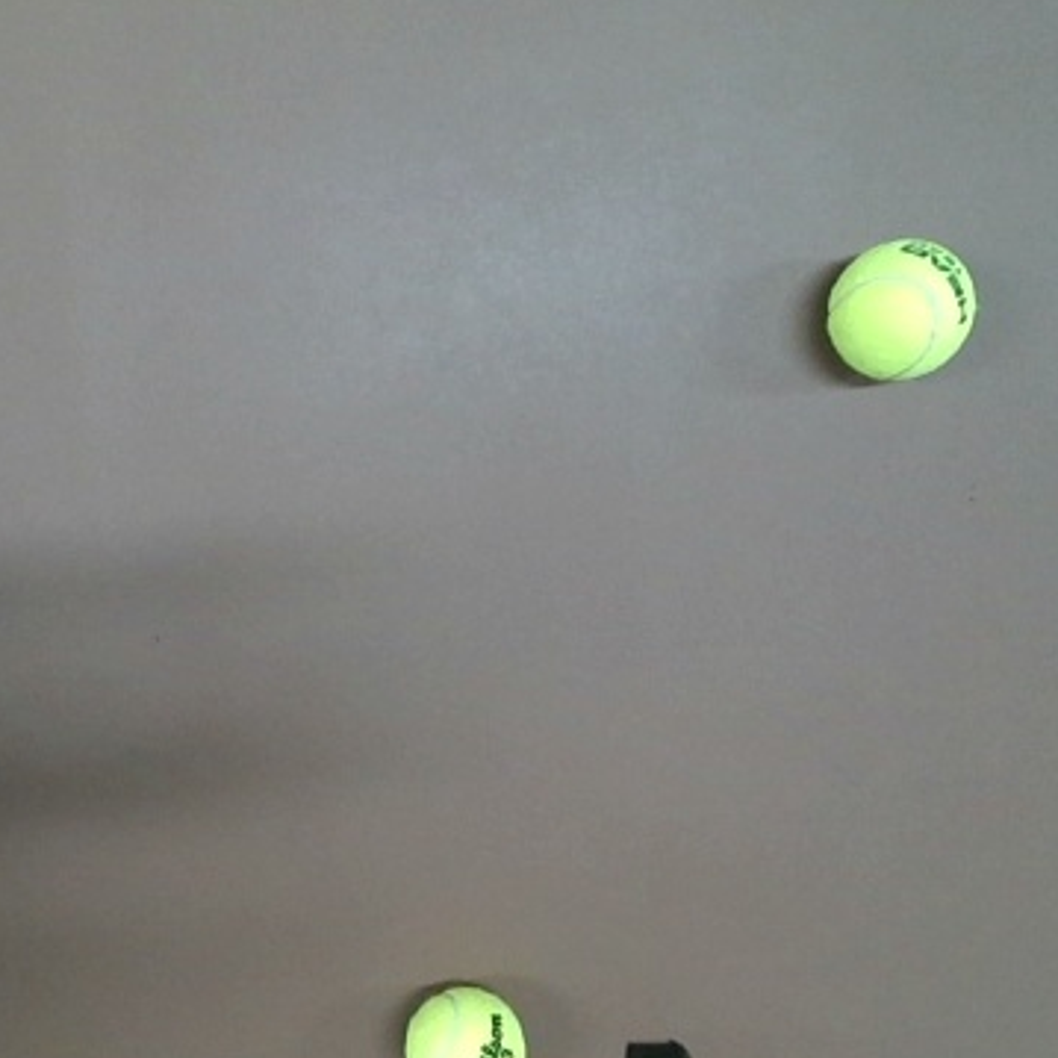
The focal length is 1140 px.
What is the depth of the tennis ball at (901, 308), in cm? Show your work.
Real size ~ 6.4 cm
Edges: (901, 240), (901, 378)
Size in pixels = 378 - 240 = 138 px
Depth = focal length * real size / size in pixels = 1140 * 6.4 / 138 = 52.9 cm
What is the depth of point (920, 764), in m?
0.64
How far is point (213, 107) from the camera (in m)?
0.55
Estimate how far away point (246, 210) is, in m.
0.56
